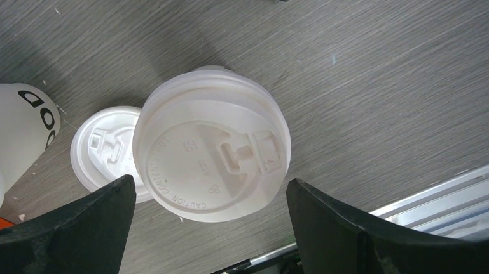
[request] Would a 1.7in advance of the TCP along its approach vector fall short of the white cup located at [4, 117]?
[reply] yep
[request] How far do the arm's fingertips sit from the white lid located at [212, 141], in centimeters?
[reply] 2.5cm
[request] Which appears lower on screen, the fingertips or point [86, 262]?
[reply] point [86, 262]
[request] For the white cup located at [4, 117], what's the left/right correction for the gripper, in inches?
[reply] left: 5.6in
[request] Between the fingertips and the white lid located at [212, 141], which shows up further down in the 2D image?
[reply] the fingertips
